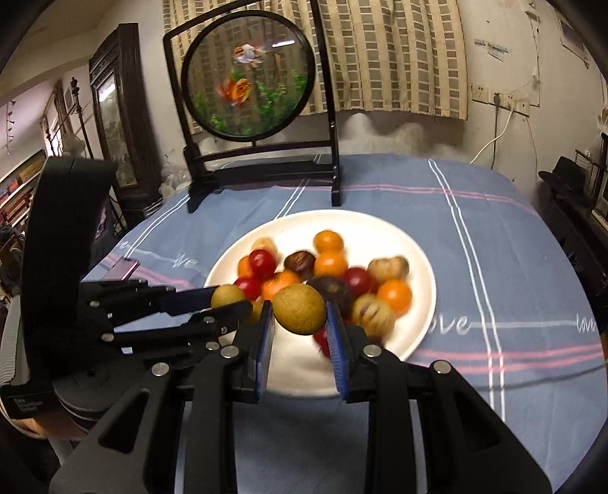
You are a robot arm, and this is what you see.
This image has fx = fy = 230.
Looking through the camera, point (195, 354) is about three inches away.
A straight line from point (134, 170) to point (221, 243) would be fifty-six inches long.
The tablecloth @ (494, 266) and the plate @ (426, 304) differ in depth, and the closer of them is the plate.
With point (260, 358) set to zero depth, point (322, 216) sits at ten inches.
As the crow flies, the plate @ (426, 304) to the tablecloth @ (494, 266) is six inches.
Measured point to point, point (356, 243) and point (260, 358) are ten inches apart.
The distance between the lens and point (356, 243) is twelve inches.
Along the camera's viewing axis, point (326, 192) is eighteen inches out.
